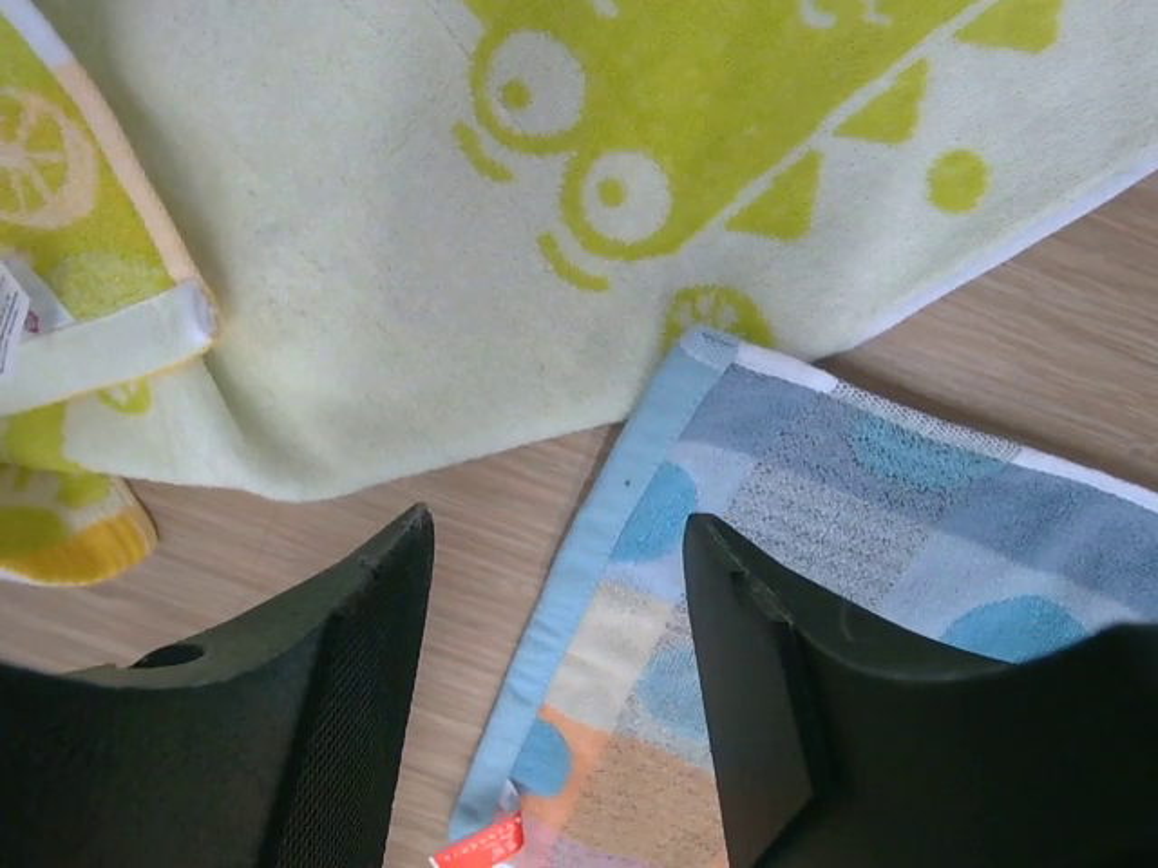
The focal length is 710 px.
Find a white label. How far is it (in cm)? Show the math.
Location: (13, 299)
Opposite edges: (14, 279), (14, 369)
Span in the image = 369 - 279 = 90 px
Real span: about 2.7 cm
Depth = focal length * real span / span in the image = 710 * 2.7 / 90 = 21.3 cm
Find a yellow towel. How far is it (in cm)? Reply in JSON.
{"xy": [111, 306], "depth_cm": 20.2}
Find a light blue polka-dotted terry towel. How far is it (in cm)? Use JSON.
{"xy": [1003, 550], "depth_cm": 21.8}
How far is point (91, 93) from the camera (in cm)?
18.4
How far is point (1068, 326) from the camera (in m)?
0.191
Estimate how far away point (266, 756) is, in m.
0.066
